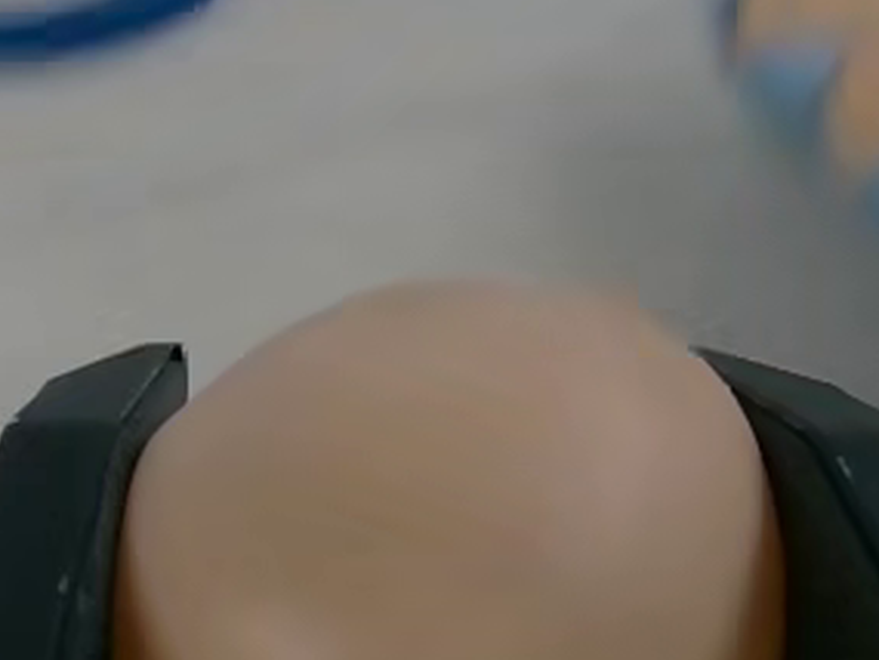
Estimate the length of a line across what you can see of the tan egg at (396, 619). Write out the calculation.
Real span ≈ 4.0 cm
Opposite edges: (115, 619), (781, 619)
Apparent span = 781 - 115 = 666 px
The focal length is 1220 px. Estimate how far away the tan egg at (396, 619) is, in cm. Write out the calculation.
Distance from the camera = focal length · real span / apparent span = 1220 · 4.0 / 666 = 7.3 cm
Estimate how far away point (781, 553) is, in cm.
7.5
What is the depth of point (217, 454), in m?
0.074
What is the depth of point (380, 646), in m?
0.066
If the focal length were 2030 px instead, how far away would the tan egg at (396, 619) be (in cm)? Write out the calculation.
Distance from the camera = focal length · real span / apparent span = 2030 · 4.0 / 666 = 12.2 cm
